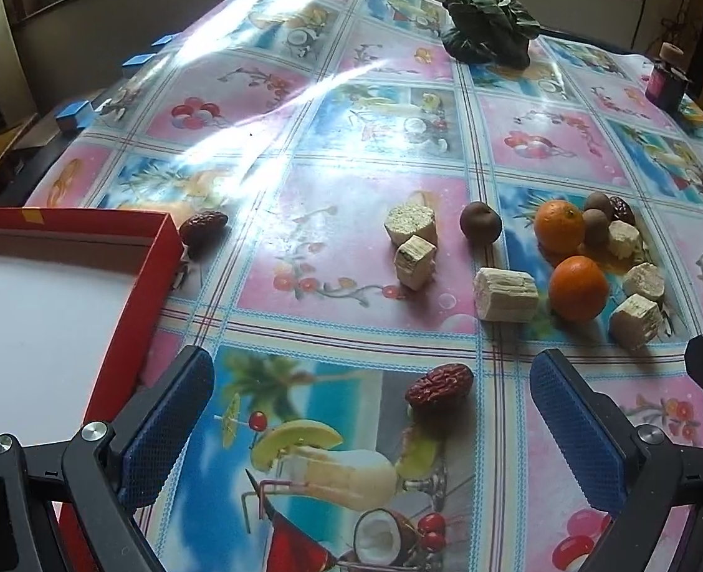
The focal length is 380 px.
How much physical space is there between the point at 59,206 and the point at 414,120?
313mm

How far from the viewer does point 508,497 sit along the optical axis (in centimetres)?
13.6

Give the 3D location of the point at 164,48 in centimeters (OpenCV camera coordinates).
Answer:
(-22.4, -26.7, 34.5)

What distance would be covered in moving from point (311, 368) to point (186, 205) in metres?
0.15

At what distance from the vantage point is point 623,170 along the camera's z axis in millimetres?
264

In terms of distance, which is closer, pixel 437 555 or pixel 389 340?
pixel 437 555

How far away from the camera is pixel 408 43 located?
41.1 cm

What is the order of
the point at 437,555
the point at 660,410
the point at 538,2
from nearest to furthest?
the point at 437,555
the point at 660,410
the point at 538,2

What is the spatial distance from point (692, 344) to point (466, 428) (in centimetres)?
10.4

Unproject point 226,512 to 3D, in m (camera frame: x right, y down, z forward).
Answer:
(-0.054, 0.097, 0.137)

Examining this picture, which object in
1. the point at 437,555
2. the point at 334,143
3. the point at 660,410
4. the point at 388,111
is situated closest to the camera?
the point at 437,555

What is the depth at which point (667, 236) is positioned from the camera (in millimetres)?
219

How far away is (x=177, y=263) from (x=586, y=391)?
0.21 metres

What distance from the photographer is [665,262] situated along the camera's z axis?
0.21 metres

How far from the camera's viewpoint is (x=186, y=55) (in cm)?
32.5

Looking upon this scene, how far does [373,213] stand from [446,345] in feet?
0.32

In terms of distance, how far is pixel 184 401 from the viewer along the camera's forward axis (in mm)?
96

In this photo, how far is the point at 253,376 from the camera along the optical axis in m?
0.18

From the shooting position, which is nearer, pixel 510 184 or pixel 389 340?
pixel 389 340

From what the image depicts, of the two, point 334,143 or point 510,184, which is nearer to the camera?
point 510,184

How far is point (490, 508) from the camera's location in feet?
0.44

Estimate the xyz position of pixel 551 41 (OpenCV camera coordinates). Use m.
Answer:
(0.328, -0.397, 0.475)

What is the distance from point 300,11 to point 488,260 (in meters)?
0.39
